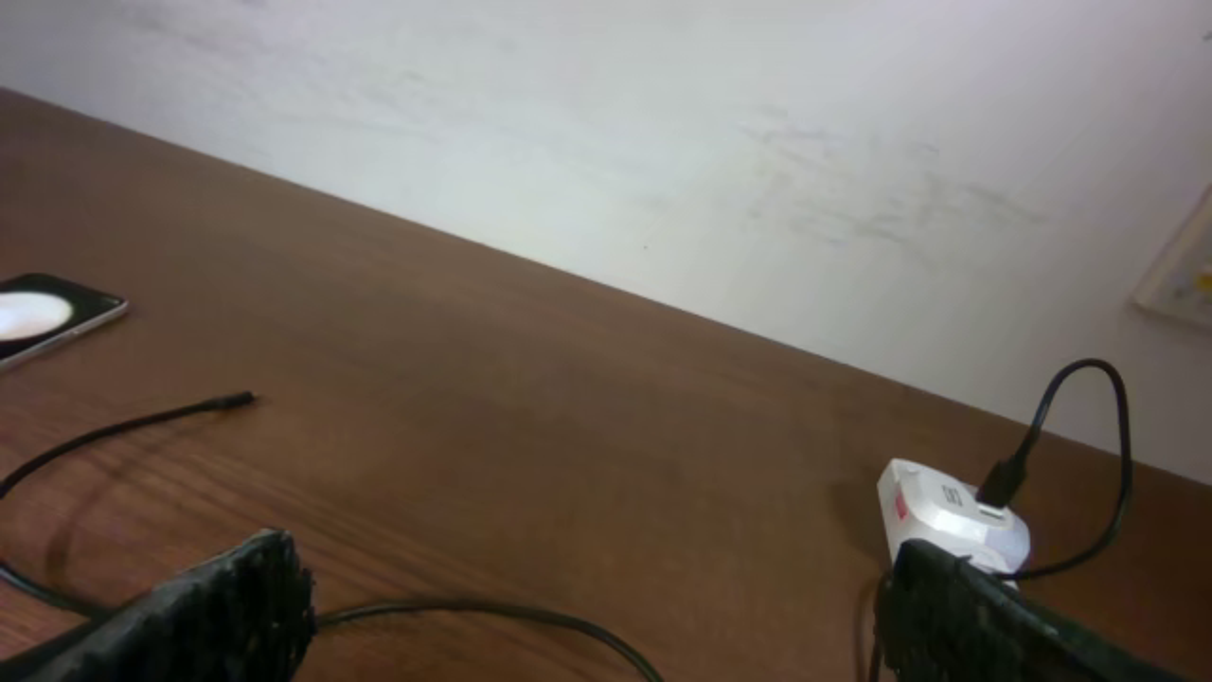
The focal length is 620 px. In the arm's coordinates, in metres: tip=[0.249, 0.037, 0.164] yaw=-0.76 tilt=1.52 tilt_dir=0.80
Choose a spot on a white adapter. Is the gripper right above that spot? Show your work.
White adapter: at (932, 508)
Spot straight below the gripper: below the image
Offset right in the image ≈ 0.213 m
Offset up in the image ≈ 0.188 m
Image right, in the arm's axes = (cos(yaw), sin(yaw)) = (cos(-0.76), sin(-0.76)) = (0.725, -0.689)
Image up, in the arm's axes = (-sin(yaw), cos(yaw)) = (0.689, 0.725)
Move = offset right × image right + offset up × image up = 0.213 × (0.725, -0.689) + 0.188 × (0.689, 0.725) = (0.284, -0.010) m
New position = tip + move = (0.249, 0.037) + (0.284, -0.010) = (0.533, 0.027) m
Length of the move = √(0.284² + (-0.010)²) = 0.284 m
Lined up (within 0.02 m)? 0.284 ≥ 0.02, so no
